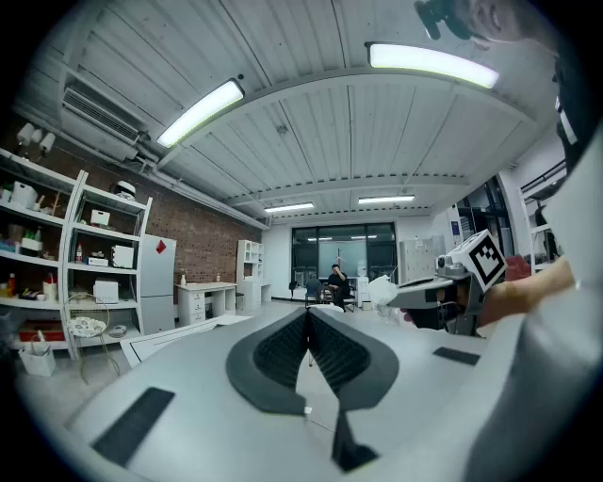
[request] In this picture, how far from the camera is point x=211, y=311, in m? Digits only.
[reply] 2.735
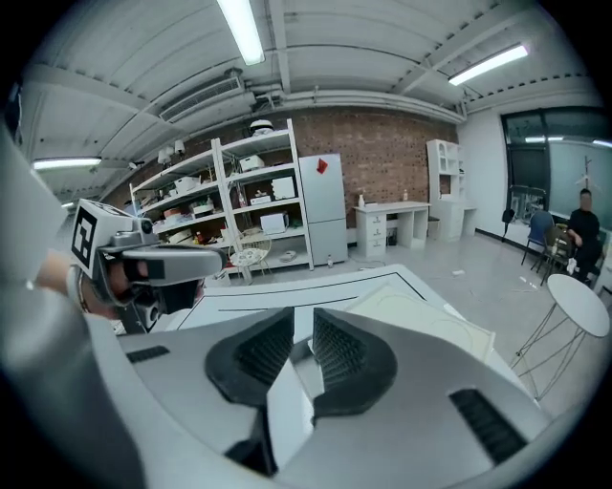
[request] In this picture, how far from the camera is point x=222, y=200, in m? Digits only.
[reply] 1.691
